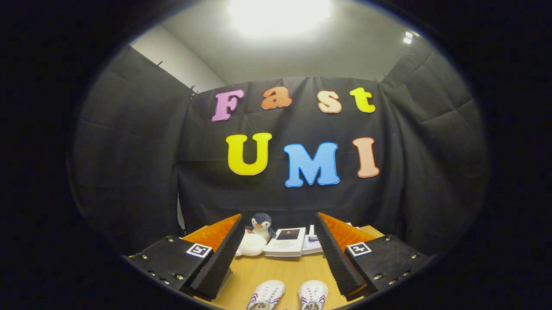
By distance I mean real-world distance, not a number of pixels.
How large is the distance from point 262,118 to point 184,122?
0.740 meters

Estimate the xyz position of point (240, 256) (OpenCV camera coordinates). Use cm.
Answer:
(-18.3, 51.9, 49.6)

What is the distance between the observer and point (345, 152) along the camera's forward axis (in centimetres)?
85.5

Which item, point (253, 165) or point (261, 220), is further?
point (253, 165)

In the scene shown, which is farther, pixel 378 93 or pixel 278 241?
pixel 378 93

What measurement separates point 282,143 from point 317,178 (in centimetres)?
34.0

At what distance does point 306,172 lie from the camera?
875 millimetres

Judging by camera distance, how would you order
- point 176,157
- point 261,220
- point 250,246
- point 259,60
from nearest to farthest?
1. point 250,246
2. point 261,220
3. point 176,157
4. point 259,60

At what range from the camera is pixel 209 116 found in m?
1.037

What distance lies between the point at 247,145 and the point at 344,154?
65.4 cm

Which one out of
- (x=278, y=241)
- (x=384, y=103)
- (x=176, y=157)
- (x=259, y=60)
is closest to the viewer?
(x=278, y=241)

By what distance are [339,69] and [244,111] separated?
212.7 cm

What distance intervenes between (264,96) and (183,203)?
1.211m

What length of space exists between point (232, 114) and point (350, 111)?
90.5cm

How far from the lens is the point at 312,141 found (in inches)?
35.43

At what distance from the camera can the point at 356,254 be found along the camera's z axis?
0.189ft

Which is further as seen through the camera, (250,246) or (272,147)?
(272,147)

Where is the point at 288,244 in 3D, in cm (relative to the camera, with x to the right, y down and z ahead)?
(3.9, 42.9, 52.2)

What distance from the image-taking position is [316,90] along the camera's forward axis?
968 mm

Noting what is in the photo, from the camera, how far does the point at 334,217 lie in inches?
31.83

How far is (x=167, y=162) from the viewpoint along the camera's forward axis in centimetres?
86.2

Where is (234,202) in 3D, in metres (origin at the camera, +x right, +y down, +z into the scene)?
(-0.313, 0.333, 0.902)

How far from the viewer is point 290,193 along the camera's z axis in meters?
0.871
